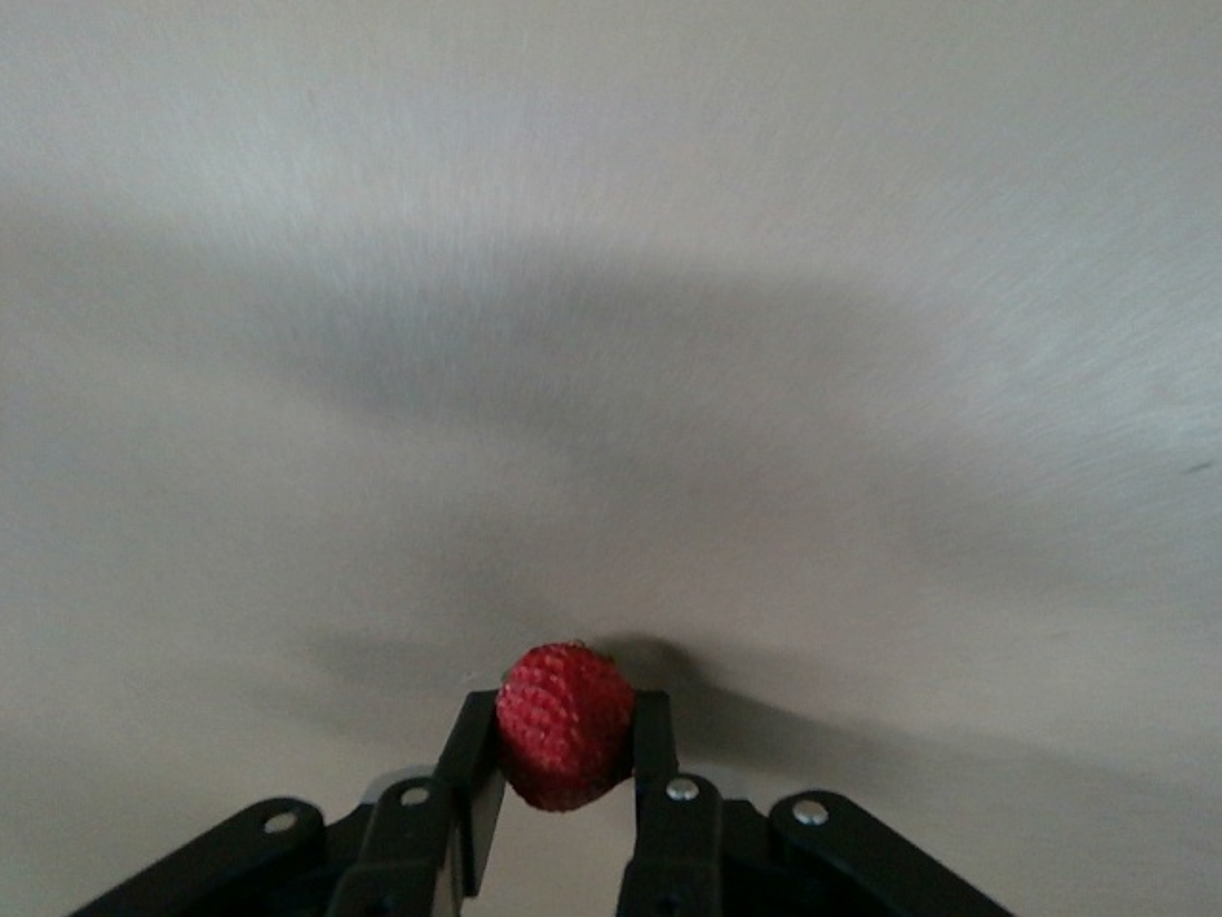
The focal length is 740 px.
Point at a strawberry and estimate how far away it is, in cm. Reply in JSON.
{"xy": [566, 702], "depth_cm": 14.4}
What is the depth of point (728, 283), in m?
0.145
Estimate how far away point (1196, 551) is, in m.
0.130
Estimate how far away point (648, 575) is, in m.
0.160
